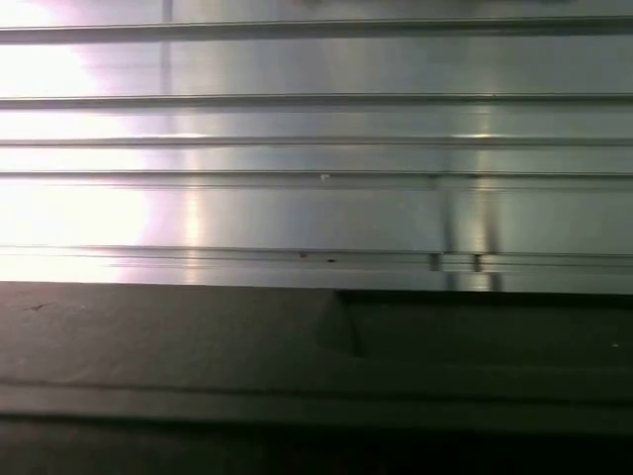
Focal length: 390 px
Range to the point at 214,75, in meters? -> 0.20 meters.
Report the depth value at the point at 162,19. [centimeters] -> It's 20 centimeters away.
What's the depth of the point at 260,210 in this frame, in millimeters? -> Close to 218 millimeters.
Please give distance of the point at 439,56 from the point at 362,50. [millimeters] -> Best guess: 39 millimeters.
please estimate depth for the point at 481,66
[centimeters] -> Depth: 19 centimeters.
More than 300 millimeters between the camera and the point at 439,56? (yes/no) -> no
